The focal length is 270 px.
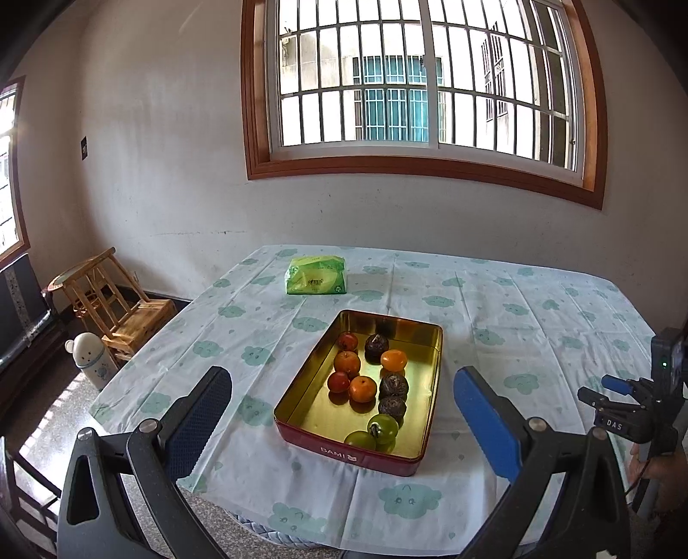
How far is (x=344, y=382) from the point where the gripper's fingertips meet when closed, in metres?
0.24

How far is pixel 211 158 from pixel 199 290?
0.81 meters

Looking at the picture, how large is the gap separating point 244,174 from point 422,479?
121.1cm

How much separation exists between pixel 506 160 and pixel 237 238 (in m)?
1.26

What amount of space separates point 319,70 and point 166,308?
141.7 centimetres

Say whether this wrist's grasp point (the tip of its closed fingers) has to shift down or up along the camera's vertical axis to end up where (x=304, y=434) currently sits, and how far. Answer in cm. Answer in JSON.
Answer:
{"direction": "down", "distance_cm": 12.2}

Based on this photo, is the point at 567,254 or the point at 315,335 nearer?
the point at 315,335

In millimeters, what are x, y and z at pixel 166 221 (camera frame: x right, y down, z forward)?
(-1053, -424, 1291)

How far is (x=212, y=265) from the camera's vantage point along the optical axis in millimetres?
1338

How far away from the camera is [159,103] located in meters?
0.92

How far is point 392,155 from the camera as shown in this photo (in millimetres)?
934

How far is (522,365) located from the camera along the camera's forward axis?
0.37 meters

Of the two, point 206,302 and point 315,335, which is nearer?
point 315,335

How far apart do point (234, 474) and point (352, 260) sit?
61.8 cm

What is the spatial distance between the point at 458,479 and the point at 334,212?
3.213 feet

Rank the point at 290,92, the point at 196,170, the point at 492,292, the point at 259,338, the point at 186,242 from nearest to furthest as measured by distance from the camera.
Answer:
the point at 259,338 < the point at 492,292 < the point at 290,92 < the point at 196,170 < the point at 186,242

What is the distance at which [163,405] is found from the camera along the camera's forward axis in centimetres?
32.1

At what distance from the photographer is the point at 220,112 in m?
0.91

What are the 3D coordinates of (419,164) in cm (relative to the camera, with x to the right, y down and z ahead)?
(27.8, -45.8, 84.4)

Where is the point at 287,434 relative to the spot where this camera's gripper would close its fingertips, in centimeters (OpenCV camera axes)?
(-6.4, 13.5, 14.6)

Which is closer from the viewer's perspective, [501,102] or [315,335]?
[315,335]

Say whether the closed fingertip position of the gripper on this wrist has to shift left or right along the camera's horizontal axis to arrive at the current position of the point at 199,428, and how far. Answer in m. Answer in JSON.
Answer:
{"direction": "left", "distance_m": 0.051}

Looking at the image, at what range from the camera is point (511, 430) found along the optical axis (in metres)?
0.06

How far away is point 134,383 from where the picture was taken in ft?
1.15

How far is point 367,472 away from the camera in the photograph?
0.829 feet

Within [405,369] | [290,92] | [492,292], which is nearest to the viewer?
[405,369]

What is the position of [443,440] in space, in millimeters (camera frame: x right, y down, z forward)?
(128, 187, 279)
